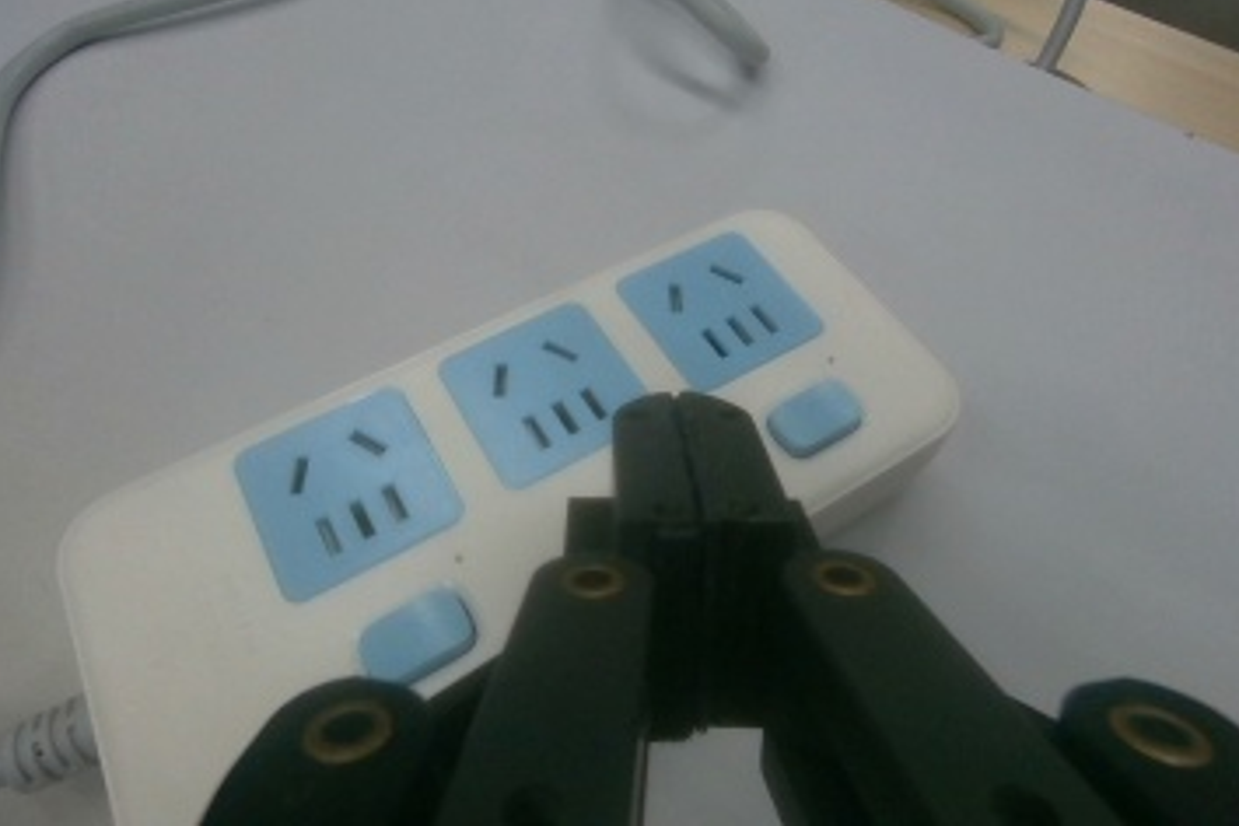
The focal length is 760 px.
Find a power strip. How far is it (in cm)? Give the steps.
Pixel: (323, 554)
Edges: (90, 686), (892, 319)
Apparent size = sqrt((892 - 90)^2 + (686 - 319)^2) = 882 px
True size: about 16.3 cm
Distance = focal length * true size / apparent size = 760 * 16.3 / 882 = 14.0 cm
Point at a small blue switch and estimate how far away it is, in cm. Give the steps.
Pixel: (421, 638)
Edges: (366, 668), (466, 610)
Apparent size = sqrt((466 - 366)^2 + (668 - 610)^2) = 116 px
True size: about 1.8 cm
Distance = focal length * true size / apparent size = 760 * 1.8 / 116 = 11.8 cm
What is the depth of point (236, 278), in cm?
20.5
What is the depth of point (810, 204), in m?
0.223
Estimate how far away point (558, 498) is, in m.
0.139
